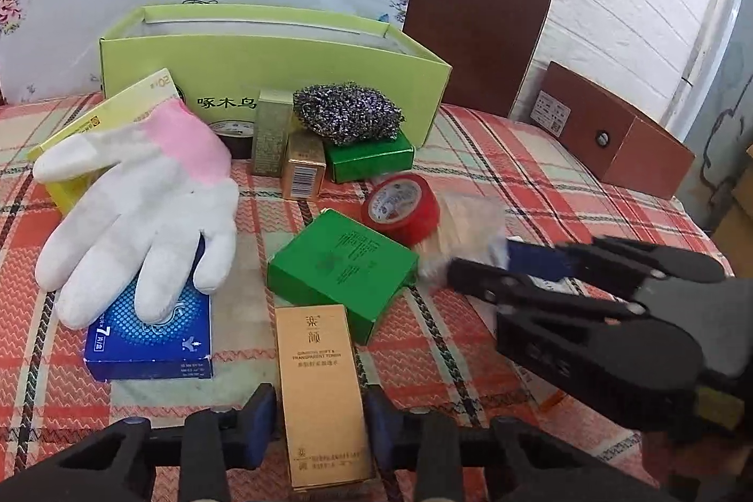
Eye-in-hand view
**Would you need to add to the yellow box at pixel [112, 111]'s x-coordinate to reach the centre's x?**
yes

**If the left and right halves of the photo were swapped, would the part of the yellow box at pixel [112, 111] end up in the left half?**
no

